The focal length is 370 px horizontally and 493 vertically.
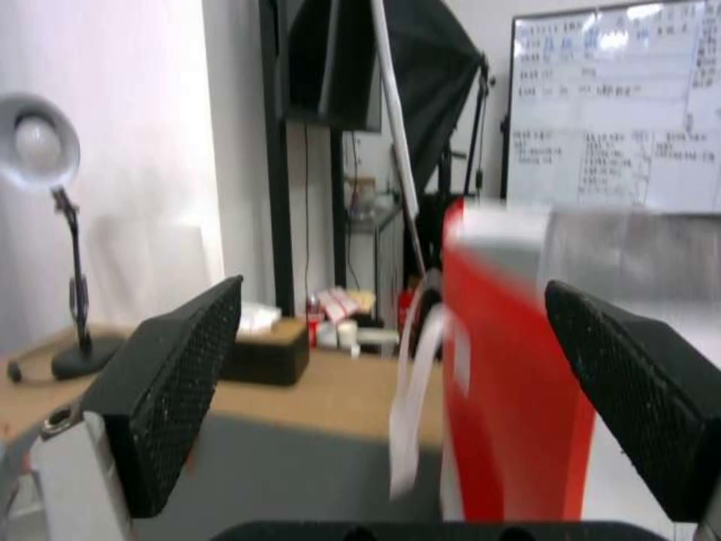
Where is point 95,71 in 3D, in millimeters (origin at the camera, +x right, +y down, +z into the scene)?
(-623, -353, 846)

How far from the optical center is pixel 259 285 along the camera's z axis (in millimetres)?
1035

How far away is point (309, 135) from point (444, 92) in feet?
1.58

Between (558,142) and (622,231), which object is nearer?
(622,231)

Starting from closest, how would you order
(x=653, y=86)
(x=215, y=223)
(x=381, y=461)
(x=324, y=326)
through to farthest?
(x=381, y=461) → (x=215, y=223) → (x=324, y=326) → (x=653, y=86)

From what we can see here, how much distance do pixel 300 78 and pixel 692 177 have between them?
2.41 meters

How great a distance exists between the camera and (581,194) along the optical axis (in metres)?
2.27

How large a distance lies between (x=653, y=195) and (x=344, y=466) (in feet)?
8.14

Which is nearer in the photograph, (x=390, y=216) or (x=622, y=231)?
(x=622, y=231)

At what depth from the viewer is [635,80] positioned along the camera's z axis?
2069mm

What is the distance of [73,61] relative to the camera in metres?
0.85

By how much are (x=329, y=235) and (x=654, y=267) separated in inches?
49.28

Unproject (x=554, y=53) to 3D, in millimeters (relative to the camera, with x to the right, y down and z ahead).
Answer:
(1144, -973, 2143)

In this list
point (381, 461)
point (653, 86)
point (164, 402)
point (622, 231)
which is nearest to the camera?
point (164, 402)

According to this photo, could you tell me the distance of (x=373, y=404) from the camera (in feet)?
2.19

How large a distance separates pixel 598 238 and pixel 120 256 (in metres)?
1.03

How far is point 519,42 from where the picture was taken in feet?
7.15

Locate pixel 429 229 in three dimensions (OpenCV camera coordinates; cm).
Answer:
(50.5, -23.7, 269.2)

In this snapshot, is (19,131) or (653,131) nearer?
(19,131)

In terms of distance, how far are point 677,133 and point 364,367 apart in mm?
2346

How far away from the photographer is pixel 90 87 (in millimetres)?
856

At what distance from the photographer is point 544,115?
7.266 ft

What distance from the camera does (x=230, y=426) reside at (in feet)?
2.06
